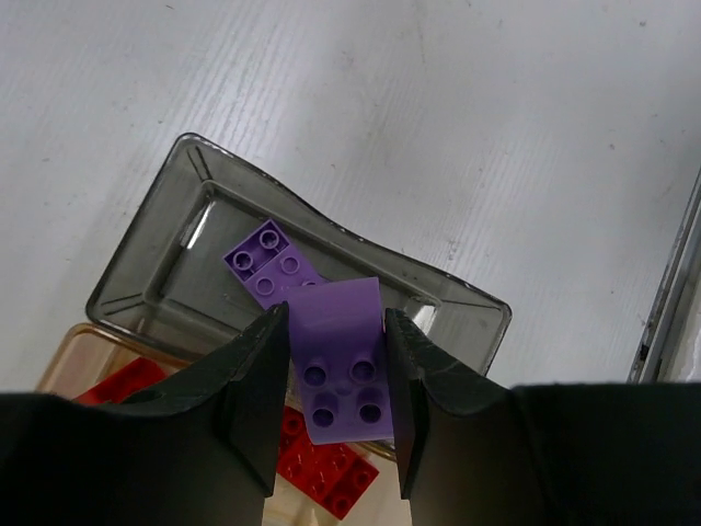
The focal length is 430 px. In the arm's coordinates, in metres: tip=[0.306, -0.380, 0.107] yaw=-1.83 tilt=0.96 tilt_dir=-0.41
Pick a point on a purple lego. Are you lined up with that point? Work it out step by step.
Purple lego: pixel (345, 351)
Spot straight below the gripper: (336, 315)
Offset right in the picture ~ 0.002 m
Offset up in the picture ~ -0.012 m
Picture right, in the arm's axes = (cos(yaw), sin(yaw)) = (cos(-1.83), sin(-1.83)) = (-0.256, -0.967)
Picture up, in the arm's axes = (-sin(yaw), cos(yaw)) = (0.967, -0.256)
Move = offset right * picture right + offset up * picture up = 0.002 * (-0.256, -0.967) + (-0.012) * (0.967, -0.256) = (-0.012, 0.001) m
Goal = tip + move = (0.306, -0.380) + (-0.012, 0.001) = (0.294, -0.379) m
Length of the move = sqrt((-0.012)**2 + 0.001**2) = 0.012 m
Lined up (within 0.02 m)? 0.012 < 0.02, so yes
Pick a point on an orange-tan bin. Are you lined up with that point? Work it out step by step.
Orange-tan bin: pixel (64, 353)
Spot straight below the gripper: (336, 315)
Offset right in the picture ~ -0.094 m
Offset up in the picture ~ -0.012 m
Picture right, in the arm's axes = (cos(yaw), sin(yaw)) = (cos(-1.83), sin(-1.83)) = (-0.256, -0.967)
Picture up, in the arm's axes = (-sin(yaw), cos(yaw)) = (0.967, -0.256)
Move = offset right * picture right + offset up * picture up = -0.094 * (-0.256, -0.967) + (-0.012) * (0.967, -0.256) = (0.012, 0.094) m
Goal = tip + move = (0.306, -0.380) + (0.012, 0.094) = (0.318, -0.286) m
Length of the move = sqrt(0.012**2 + 0.094**2) = 0.095 m
Lined up (within 0.02 m)? 0.095 >= 0.02, so no
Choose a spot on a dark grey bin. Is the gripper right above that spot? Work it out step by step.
Dark grey bin: pixel (473, 316)
Spot straight below the gripper: (336, 315)
Offset right in the picture ~ 0.100 m
Offset up in the picture ~ -0.007 m
Picture right, in the arm's axes = (cos(yaw), sin(yaw)) = (cos(-1.83), sin(-1.83)) = (-0.256, -0.967)
Picture up, in the arm's axes = (-sin(yaw), cos(yaw)) = (0.967, -0.256)
Move = offset right * picture right + offset up * picture up = 0.100 * (-0.256, -0.967) + (-0.007) * (0.967, -0.256) = (-0.032, -0.095) m
Goal = tip + move = (0.306, -0.380) + (-0.032, -0.095) = (0.274, -0.475) m
Length of the move = sqrt((-0.032)**2 + (-0.095)**2) = 0.100 m
Lined up (within 0.02 m)? 0.100 >= 0.02, so no
